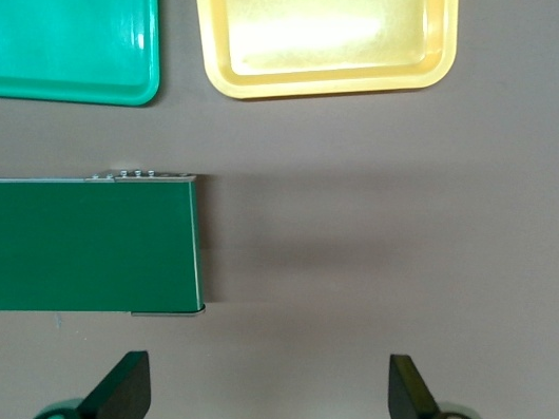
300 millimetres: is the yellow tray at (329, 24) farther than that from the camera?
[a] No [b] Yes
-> b
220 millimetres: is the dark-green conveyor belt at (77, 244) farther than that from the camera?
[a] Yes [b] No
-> a
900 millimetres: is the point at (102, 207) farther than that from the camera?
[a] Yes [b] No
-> b
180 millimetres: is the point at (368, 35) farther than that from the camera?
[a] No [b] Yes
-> b
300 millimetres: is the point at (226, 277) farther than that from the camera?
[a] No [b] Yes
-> b
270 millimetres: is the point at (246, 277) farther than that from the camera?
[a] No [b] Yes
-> b
